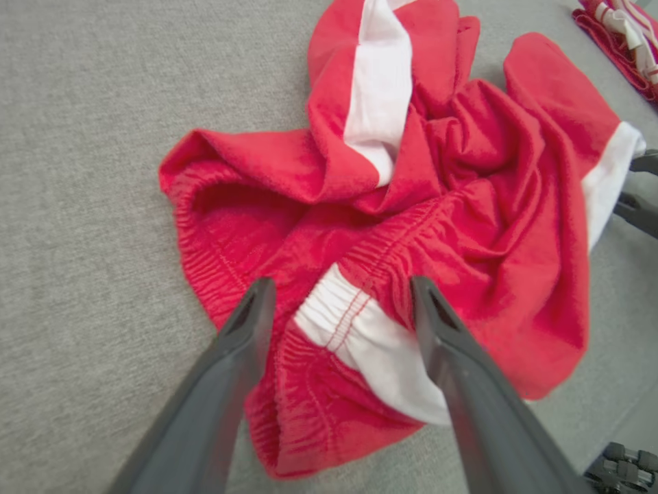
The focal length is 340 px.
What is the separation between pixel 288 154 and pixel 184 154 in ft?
0.12

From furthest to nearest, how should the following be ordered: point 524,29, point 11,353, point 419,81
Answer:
point 524,29 → point 419,81 → point 11,353

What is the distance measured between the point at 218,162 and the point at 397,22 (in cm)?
10.6

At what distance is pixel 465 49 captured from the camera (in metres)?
0.20

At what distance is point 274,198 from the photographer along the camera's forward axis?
13.6 centimetres

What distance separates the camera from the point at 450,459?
0.13m

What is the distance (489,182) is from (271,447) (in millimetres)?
125

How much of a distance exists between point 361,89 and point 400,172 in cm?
3.7

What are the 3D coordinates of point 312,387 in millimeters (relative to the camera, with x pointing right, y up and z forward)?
(-5, -45, 107)

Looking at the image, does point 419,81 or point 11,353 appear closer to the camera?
point 11,353

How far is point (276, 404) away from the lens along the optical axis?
0.10m

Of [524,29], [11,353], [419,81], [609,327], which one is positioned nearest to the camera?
[11,353]

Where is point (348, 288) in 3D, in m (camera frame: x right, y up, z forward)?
(0.006, -0.013, 0.106)

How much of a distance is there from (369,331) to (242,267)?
0.176 feet

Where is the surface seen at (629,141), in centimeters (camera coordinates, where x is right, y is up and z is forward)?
(14.4, 5.1, 15.0)

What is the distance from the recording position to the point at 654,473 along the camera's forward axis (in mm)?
331

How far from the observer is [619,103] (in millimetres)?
286

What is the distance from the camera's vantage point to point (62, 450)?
9.6cm

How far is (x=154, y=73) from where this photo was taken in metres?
0.16

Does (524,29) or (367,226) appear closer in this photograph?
(367,226)

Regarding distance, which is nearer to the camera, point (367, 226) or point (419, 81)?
point (367, 226)

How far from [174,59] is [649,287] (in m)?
0.32

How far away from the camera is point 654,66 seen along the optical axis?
0.30 m
